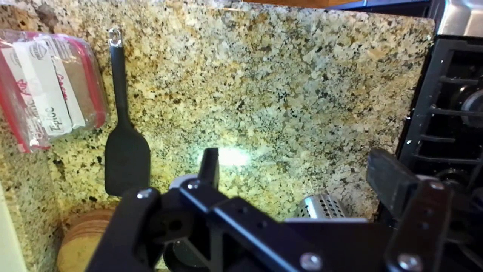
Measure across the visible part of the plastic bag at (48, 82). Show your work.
Real size ≈ 17.3 cm
Endpoints: (38, 32), (60, 136)
Apparent size = sqrt((60 - 38)^2 + (136 - 32)^2) = 106 px
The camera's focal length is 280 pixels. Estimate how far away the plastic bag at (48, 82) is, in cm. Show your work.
Depth = focal length * real size / apparent size = 280 * 17.3 / 106 = 45.7 cm
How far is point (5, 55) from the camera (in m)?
0.42
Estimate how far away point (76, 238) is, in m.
0.57
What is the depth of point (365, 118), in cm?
56.1
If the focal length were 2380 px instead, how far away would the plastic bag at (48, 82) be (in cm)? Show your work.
Depth = focal length * real size / apparent size = 2380 * 17.3 / 106 = 388.4 cm
